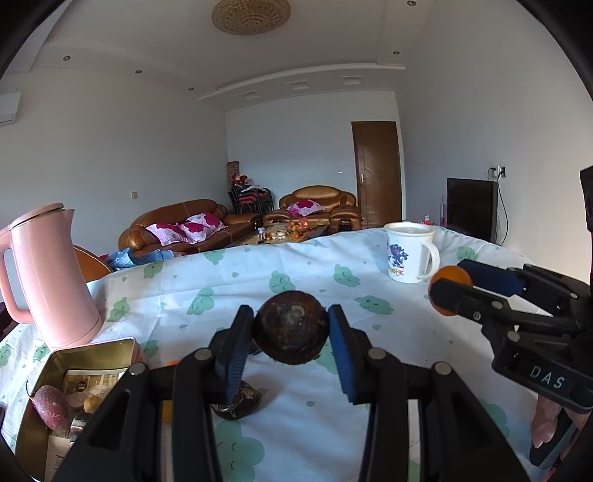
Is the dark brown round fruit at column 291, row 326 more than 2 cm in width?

Yes.

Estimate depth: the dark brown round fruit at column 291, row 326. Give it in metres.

0.107

